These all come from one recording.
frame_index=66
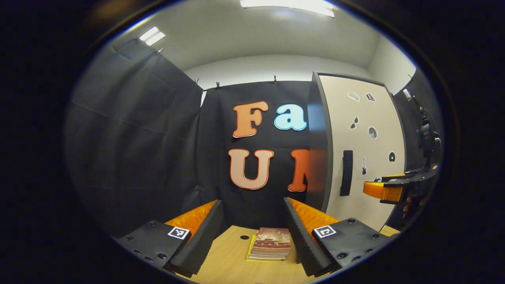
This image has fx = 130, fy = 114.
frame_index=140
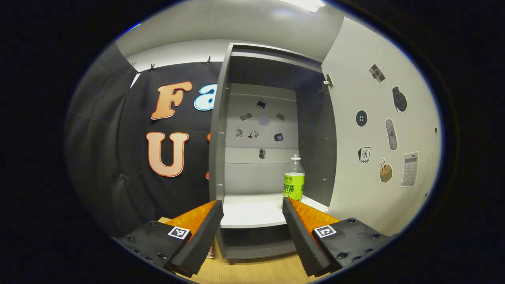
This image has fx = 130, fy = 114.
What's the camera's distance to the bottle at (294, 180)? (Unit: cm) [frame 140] Its depth is about 32.0 cm.
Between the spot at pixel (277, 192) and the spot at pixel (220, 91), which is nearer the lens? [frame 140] The spot at pixel (220, 91) is nearer.
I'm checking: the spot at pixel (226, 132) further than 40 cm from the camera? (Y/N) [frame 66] Y
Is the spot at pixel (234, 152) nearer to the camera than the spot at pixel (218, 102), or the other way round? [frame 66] The spot at pixel (234, 152) is nearer.
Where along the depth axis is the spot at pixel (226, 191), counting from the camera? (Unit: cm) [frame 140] 51.8 cm, roughly.
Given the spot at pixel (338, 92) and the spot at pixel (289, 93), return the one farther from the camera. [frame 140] The spot at pixel (289, 93) is the farther one.
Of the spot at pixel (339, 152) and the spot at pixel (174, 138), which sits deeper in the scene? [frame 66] The more distant is the spot at pixel (174, 138).
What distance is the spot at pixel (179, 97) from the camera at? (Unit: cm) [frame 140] About 68.2 cm.
